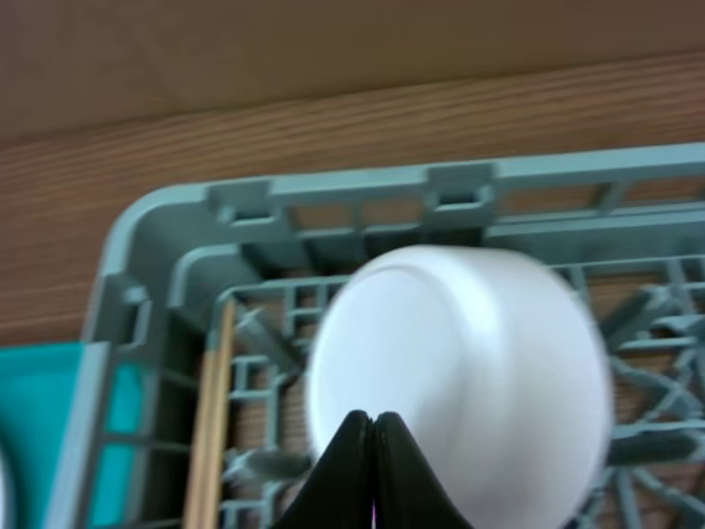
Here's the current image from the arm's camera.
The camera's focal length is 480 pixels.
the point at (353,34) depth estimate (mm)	314
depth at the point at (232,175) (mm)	341
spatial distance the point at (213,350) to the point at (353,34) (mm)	219
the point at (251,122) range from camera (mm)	362
